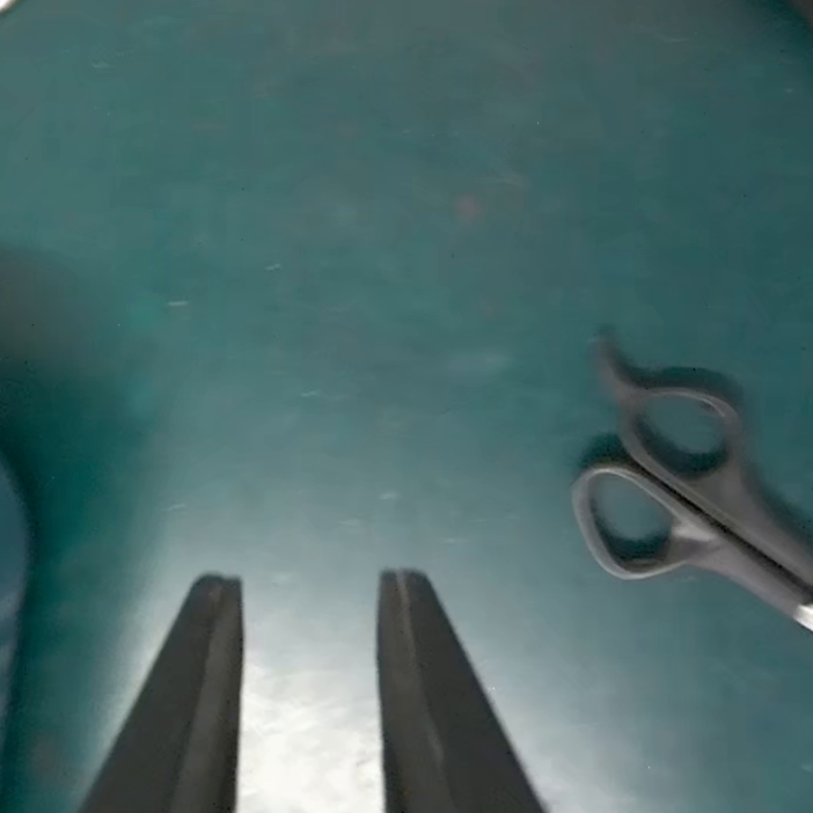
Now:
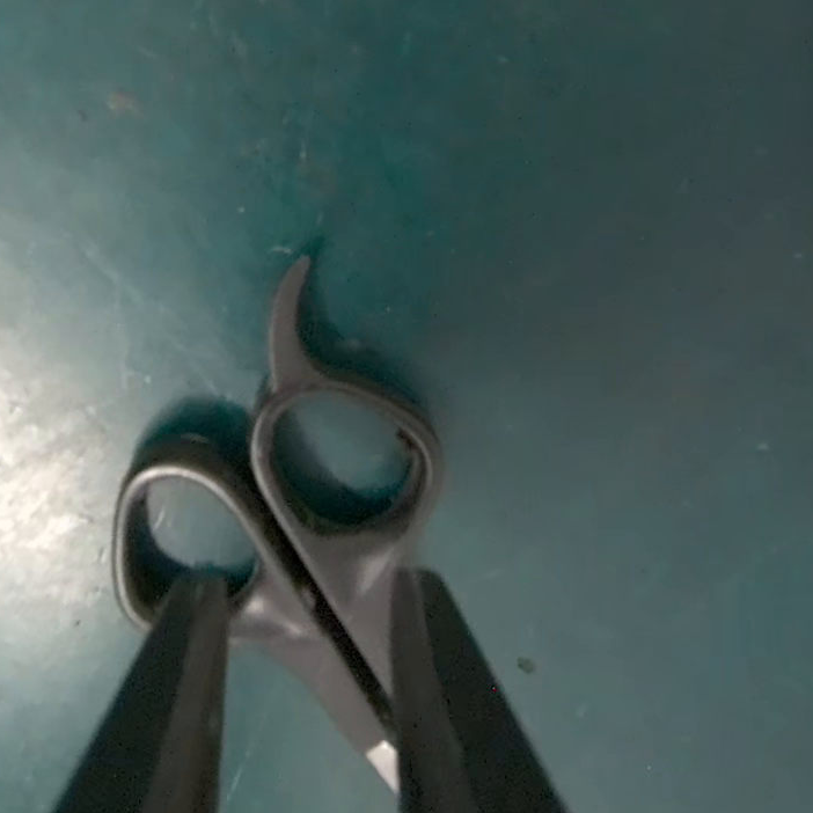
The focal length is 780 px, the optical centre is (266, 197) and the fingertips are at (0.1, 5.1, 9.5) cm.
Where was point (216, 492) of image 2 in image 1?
[619, 475]
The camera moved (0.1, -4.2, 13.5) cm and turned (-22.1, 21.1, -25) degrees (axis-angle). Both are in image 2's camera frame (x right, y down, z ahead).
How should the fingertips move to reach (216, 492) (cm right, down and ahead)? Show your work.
In image 1: (619, 475)
Lens distortion: small
Corrected for the turn = (619, 475) rotated by (22.1, -21.1, 25) degrees = (235, 208)
Parallax in y = 208 - 492 = -284 px
Pixels from centre = 208 - 197 = 11 px
Depth = (focal length * move down - pixels from centre * move ahead) / parallax = (780 * (-4.2) - 11 * 13.5) / (-284) = (-3276 - 148.5) / (-284) = -3424.5 / (-284) = 12.1 cm
Right of the camera ~ -0.8 cm
Down from the camera ~ 4.3 cm
Offset = (right, down, depth) - fingertips = (-0.8, 4.3, 12.1) - (0.1, 5.1, 9.5) = (-0.9, -0.8, 2.6) cm
Is that point where the fingertips would close? no
